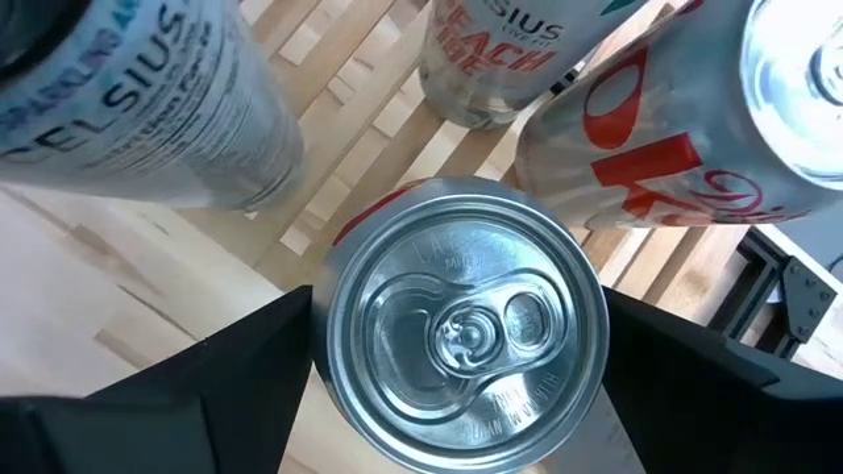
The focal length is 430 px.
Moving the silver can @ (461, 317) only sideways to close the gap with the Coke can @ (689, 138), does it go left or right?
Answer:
Right
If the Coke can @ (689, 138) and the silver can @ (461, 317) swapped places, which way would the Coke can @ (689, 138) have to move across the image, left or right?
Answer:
Left
